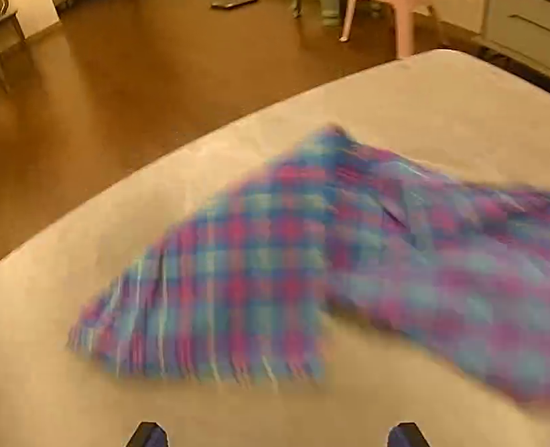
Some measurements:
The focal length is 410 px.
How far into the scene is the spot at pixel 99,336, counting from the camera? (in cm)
approximately 30.7 centimeters
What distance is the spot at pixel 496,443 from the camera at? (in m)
approximately 0.213 meters
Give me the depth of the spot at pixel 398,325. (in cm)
approximately 28.3 centimeters
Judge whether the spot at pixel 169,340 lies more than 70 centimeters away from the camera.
nope
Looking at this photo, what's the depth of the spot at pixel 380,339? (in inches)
approximately 11.1 inches
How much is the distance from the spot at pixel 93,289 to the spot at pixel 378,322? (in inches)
approximately 9.8 inches
